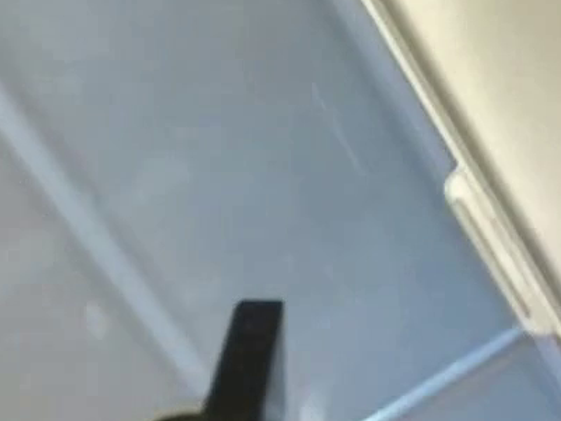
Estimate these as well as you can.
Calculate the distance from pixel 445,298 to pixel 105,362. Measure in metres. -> 0.114 m
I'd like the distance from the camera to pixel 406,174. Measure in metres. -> 0.333 m
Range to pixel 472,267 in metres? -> 0.345 m
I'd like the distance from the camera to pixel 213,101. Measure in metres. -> 0.318 m
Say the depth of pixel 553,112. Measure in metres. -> 0.212 m
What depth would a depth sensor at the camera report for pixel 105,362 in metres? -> 0.330 m
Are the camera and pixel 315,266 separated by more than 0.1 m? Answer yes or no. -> yes
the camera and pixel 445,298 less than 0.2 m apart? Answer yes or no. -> no
